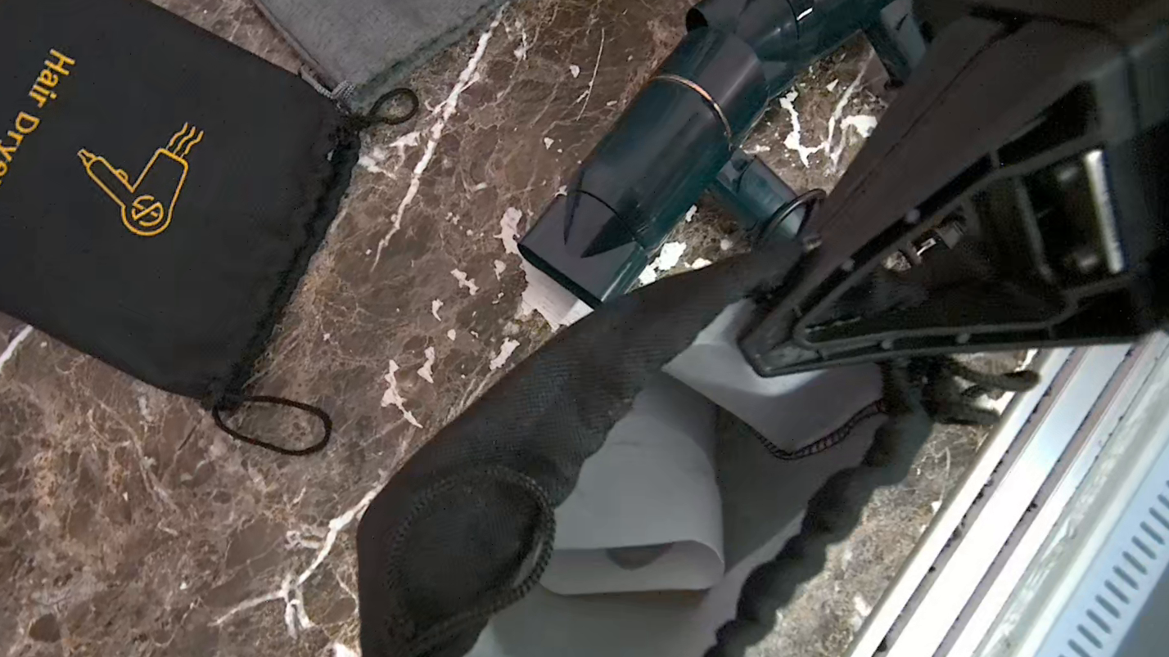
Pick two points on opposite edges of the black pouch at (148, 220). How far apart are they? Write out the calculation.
True span: about 19.9 cm
Opposite edges: (83, 351), (236, 46)
Span in the image = sqrt((236 - 83)^2 + (351 - 46)^2) = 341 px
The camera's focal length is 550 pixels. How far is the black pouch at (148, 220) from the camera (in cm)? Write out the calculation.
Depth = focal length * true span / span in the image = 550 * 19.9 / 341 = 32.1 cm
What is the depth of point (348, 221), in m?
0.35
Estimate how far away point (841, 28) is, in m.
0.34
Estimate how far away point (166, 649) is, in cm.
31.9
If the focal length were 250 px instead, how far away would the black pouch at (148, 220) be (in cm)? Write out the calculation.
Depth = focal length * true span / span in the image = 250 * 19.9 / 341 = 14.6 cm
